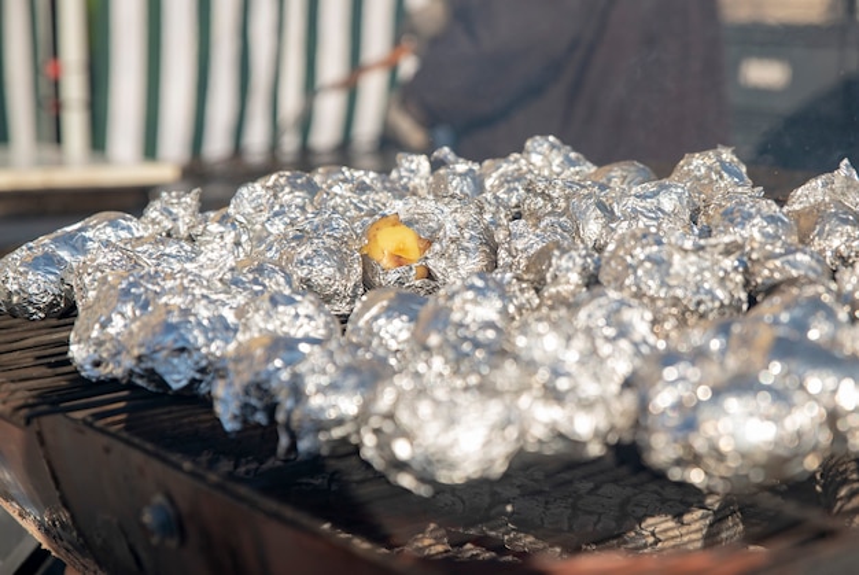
> Width of the yellow potato flesh located at column 394, row 243 please.
0.04m
> Camera distance of the yellow potato flesh located at column 394, row 243?
1.20m
